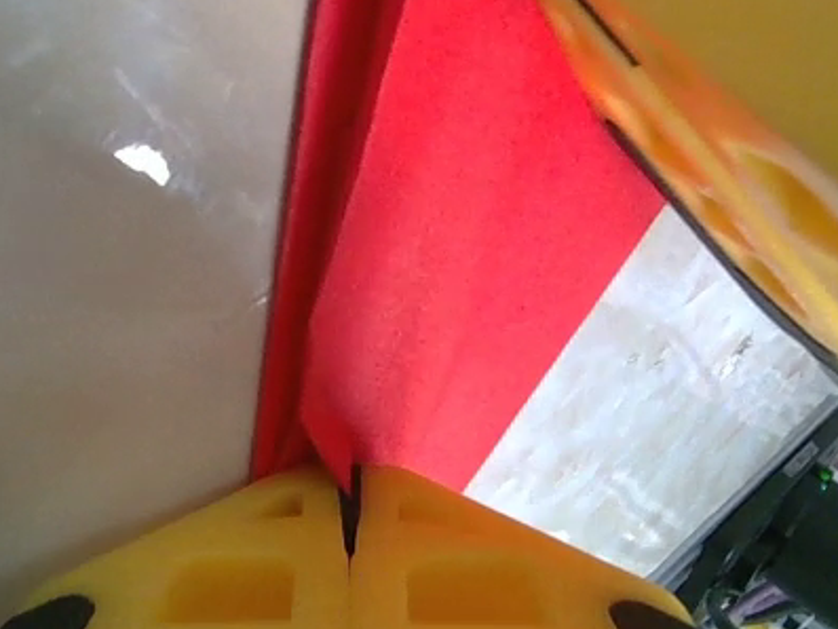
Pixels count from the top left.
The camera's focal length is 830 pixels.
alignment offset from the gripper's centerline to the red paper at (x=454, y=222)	1.1 centimeters right, then 3.2 centimeters up
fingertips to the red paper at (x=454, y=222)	3.5 centimeters
